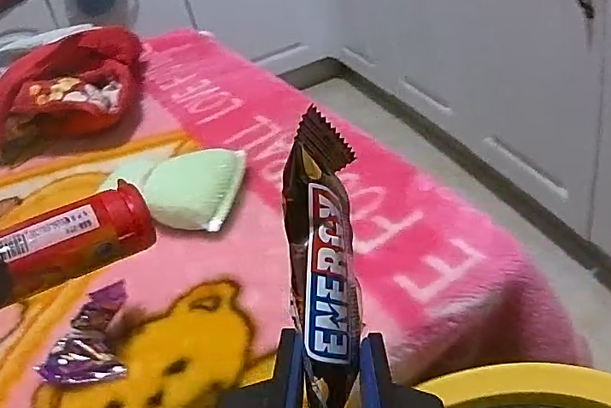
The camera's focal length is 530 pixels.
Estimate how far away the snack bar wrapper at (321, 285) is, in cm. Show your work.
Actual span ≈ 1.6 cm
Edges: (293, 287), (357, 284)
Span in pixels = sqrt((357 - 293)^2 + (287 - 284)^2) = 64 px
Distance = focal length * actual span / span in pixels = 530 * 1.6 / 64 = 13.2 cm
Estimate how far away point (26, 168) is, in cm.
56.4
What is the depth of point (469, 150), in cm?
128.4
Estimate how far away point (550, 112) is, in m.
0.857
